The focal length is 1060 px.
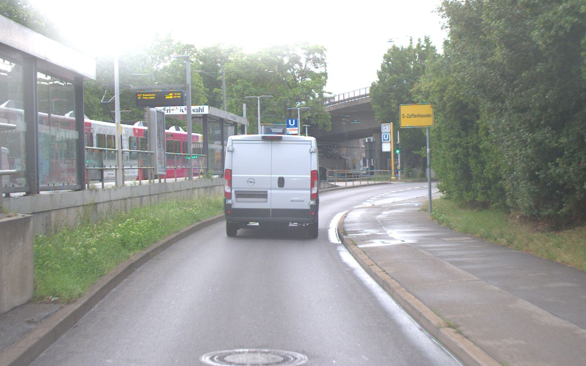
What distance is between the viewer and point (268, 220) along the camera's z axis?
21723mm

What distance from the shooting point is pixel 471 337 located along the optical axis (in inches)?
348

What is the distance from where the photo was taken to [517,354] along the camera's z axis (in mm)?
7913

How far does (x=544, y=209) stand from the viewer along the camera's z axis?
19.2m

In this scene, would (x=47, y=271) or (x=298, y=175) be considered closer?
(x=47, y=271)

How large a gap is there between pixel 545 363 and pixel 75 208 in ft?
44.5

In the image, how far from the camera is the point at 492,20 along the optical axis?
57.6 ft

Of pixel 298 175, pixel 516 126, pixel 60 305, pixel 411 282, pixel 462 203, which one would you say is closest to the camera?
pixel 60 305

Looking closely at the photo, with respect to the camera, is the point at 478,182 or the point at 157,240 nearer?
the point at 157,240

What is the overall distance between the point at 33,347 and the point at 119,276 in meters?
5.30

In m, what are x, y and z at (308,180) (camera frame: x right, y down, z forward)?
(0.31, -0.04, 21.70)

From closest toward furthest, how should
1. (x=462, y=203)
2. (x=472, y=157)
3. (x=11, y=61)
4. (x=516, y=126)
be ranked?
(x=11, y=61), (x=516, y=126), (x=472, y=157), (x=462, y=203)

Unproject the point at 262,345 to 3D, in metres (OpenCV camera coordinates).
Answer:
(-0.27, 1.39, 9.06)

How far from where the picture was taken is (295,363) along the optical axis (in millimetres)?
8297

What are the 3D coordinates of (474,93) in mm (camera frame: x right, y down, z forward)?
(4028, -1977, 23415)

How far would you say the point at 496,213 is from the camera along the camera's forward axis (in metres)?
24.7

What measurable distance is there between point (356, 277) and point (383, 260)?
134 centimetres

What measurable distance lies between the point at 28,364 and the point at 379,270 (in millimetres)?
7823

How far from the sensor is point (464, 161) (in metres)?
26.7

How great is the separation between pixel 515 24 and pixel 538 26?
2.73 feet

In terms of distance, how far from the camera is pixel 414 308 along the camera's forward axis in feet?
36.0

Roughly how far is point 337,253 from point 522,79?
4612 mm

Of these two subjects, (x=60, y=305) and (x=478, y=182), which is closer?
(x=60, y=305)
